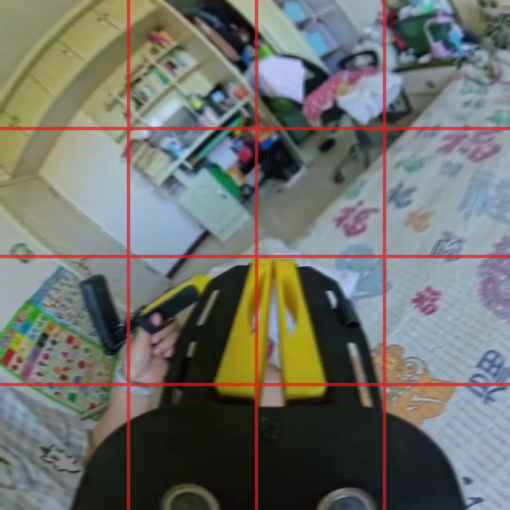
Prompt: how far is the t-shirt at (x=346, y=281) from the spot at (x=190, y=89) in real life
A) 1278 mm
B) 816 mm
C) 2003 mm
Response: C

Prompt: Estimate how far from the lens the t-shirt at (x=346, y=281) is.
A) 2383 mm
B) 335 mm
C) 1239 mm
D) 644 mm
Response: B

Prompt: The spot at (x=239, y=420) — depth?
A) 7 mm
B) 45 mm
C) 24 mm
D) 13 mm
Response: B

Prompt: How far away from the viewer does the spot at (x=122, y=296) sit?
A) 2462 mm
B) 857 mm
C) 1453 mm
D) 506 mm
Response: C

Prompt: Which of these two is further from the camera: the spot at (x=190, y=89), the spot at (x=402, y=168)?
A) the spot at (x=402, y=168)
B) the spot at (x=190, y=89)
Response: B

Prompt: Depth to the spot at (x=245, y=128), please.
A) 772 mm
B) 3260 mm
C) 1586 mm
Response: C

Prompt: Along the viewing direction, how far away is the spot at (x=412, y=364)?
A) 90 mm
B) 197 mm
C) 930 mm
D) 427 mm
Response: B

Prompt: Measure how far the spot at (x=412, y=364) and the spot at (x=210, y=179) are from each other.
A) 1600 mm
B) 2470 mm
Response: A

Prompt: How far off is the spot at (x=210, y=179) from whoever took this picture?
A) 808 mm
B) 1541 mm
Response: B

